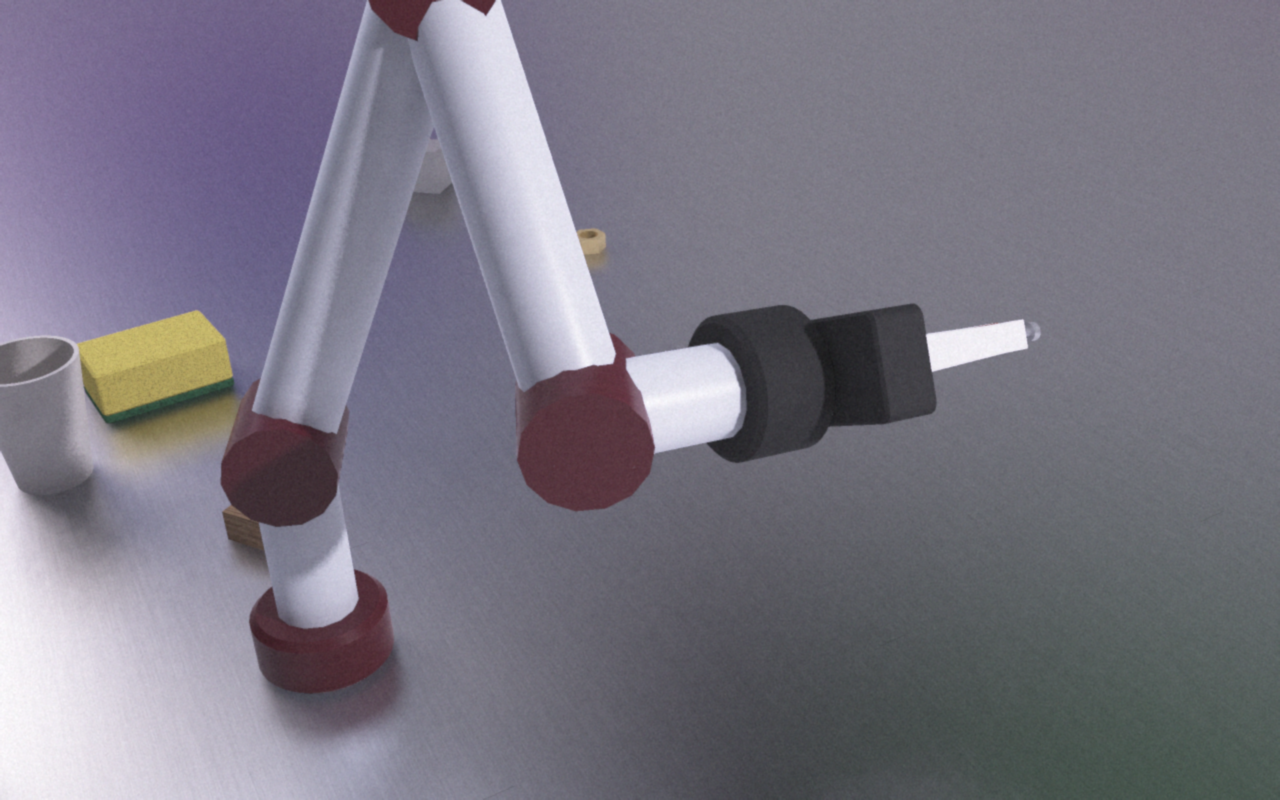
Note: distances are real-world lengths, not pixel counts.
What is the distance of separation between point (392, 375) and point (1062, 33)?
3.674 ft

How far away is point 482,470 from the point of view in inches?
36.61

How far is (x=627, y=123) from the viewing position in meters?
1.539

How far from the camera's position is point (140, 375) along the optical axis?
100.2cm

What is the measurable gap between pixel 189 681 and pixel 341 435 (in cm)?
17.1

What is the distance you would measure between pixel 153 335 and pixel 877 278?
576 millimetres

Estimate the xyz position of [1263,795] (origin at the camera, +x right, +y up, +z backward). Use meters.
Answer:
(0.292, -0.186, -0.655)

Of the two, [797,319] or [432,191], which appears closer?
[797,319]

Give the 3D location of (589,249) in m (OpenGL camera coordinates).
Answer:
(-0.044, 0.133, -1.230)

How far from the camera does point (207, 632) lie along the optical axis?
2.600ft

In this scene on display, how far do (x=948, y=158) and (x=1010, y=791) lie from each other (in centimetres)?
86.7

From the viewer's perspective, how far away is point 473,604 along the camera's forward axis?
2.641 feet

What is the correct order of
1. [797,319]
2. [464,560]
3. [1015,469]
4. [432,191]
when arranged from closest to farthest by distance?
1. [797,319]
2. [464,560]
3. [1015,469]
4. [432,191]

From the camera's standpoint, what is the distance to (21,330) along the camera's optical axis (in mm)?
1145

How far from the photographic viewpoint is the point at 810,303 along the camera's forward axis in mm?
1129

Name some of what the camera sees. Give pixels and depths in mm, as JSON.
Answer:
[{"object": "cup", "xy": [43, 414], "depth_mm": 892}]

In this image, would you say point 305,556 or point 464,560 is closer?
point 305,556

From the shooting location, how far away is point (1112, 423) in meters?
0.950
